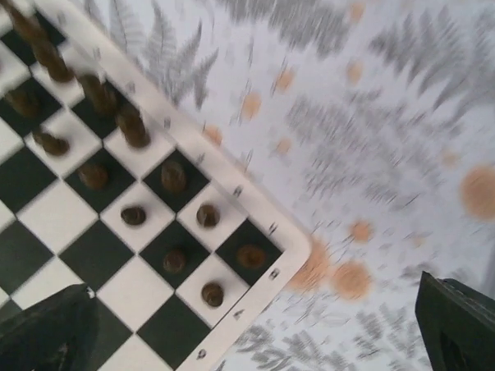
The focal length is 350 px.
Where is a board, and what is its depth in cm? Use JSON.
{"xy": [20, 235], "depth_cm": 23.5}
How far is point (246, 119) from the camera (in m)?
0.276
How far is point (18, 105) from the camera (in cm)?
23.3
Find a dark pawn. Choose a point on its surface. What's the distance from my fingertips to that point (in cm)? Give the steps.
Where the fingertips would meet: pixel (264, 302), depth ≈ 9.5 cm
Dark pawn: pixel (93, 173), depth ≈ 23.5 cm
Forward = object depth − fingertip depth = 23.5 − 9.5 = 14.0 cm
Right of the fingertips ≈ -11.2 cm
Down from the fingertips ≈ -3.6 cm
Distance = √(forward² + right² + down²) = √(14.0² + (-11.2)² + (-3.6)²) = 18.3 cm
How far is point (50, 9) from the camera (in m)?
0.262
